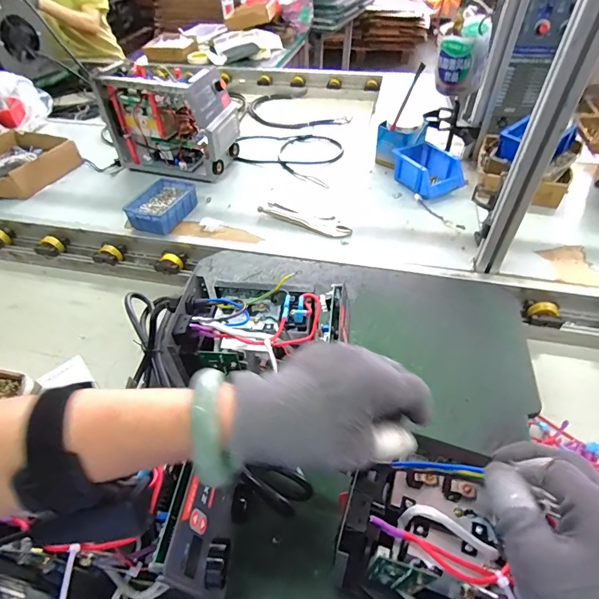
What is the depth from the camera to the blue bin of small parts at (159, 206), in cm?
87.7
